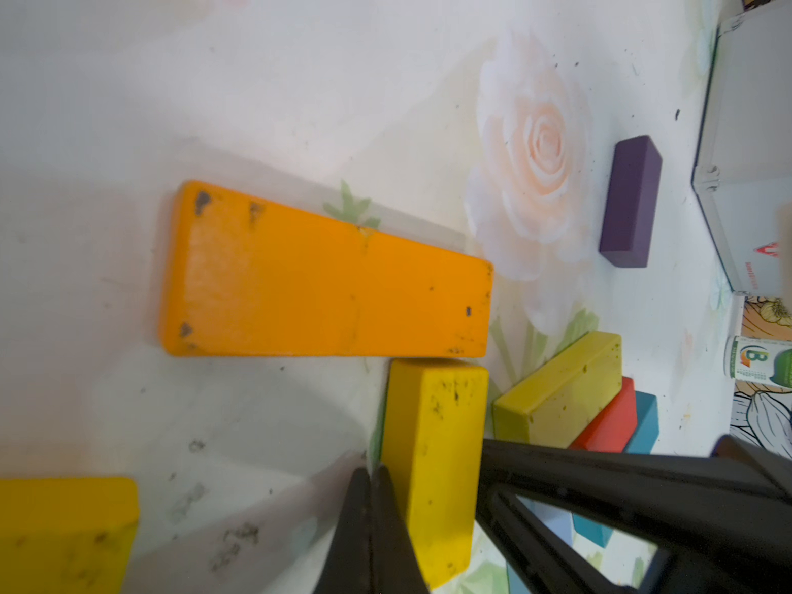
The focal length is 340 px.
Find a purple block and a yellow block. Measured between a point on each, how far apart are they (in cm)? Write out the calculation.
Purple block: pixel (631, 202), depth ≈ 17.8 cm
Yellow block: pixel (429, 464), depth ≈ 9.2 cm
Offset in the image plane ≈ 14.8 cm
Depth offset = 17.8 − 9.2 = 8.6 cm
Total distance = √(offset in the image plane² + depth offset²) = √(14.8² + 8.6²) = 17.1 cm
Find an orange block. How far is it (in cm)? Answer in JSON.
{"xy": [320, 274], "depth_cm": 7.0}
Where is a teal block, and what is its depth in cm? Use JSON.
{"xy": [643, 422], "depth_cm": 20.0}
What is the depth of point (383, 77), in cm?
9.4
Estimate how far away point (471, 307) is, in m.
0.100
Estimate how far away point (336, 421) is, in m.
0.091
